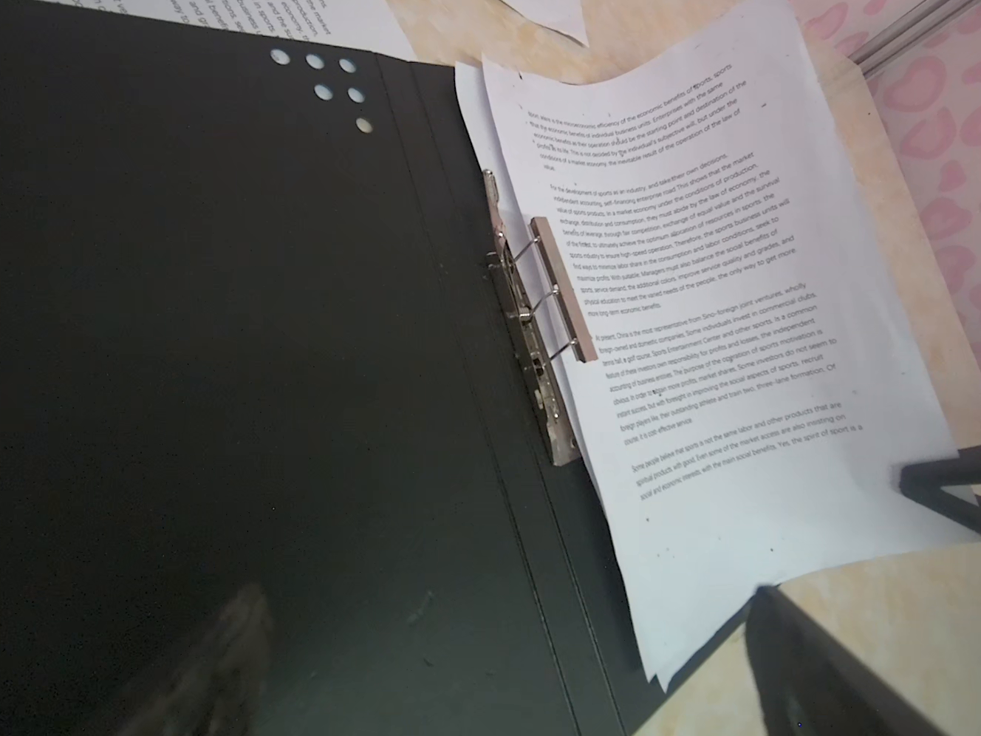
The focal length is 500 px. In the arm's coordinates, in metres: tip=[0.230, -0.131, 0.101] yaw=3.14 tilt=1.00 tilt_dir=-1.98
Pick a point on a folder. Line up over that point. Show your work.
Folder: pixel (168, 329)
Where the gripper would land: (352, 596)
Error right in the image ≈ -0.068 m
Error up in the image ≈ 0.075 m
Image right, in the arm's axes = (cos(yaw), sin(yaw)) = (cos(3.14), sin(3.14)) = (-1.000, 0.002)
Image up, in the arm's axes = (-sin(yaw), cos(yaw)) = (-0.002, -1.000)
Move = error right × image right + error up × image up = -0.068 × (-1.000, 0.002) + 0.075 × (-0.002, -1.000) = (0.068, -0.075) m
Target = tip + move = (0.230, -0.131) + (0.068, -0.075) = (0.298, -0.206) m
Distance to move = √(0.068² + (-0.075)²) = 0.101 m
Lined up already (within 0.02 m)? 0.101 ≥ 0.02, so no
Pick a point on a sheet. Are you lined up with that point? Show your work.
Sheet: pixel (754, 412)
Where the gripper would land: (352, 596)
Error right in the image ≈ 0.208 m
Error up in the image ≈ 0.080 m
Image right, in the arm's axes = (cos(yaw), sin(yaw)) = (cos(3.14), sin(3.14)) = (-1.000, 0.002)
Image up, in the arm's axes = (-sin(yaw), cos(yaw)) = (-0.002, -1.000)
Move = error right × image right + error up × image up = 0.208 × (-1.000, 0.002) + 0.080 × (-0.002, -1.000) = (-0.208, -0.080) m
Target = tip + move = (0.230, -0.131) + (-0.208, -0.080) = (0.022, -0.211) m
Distance to move = √((-0.208)² + (-0.080)²) = 0.223 m
Lined up (within 0.02 m)? 0.223 ≥ 0.02, so no
